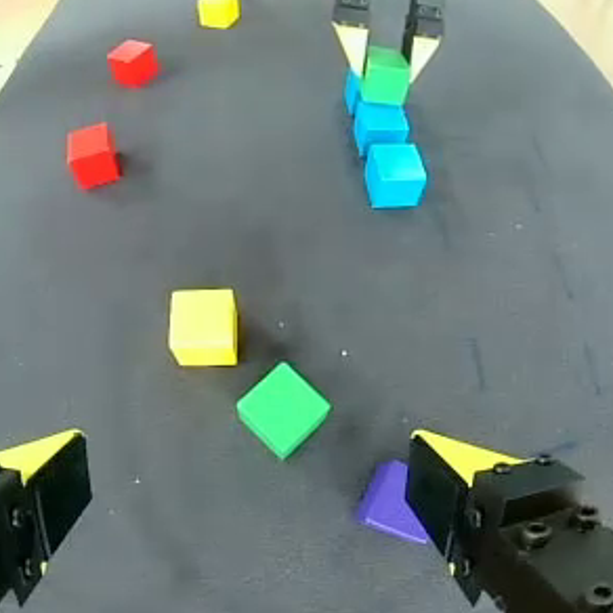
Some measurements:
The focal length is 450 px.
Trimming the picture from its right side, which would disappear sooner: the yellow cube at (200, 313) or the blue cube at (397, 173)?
the blue cube
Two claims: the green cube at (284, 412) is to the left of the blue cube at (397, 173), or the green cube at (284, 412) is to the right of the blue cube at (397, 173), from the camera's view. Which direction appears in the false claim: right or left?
right
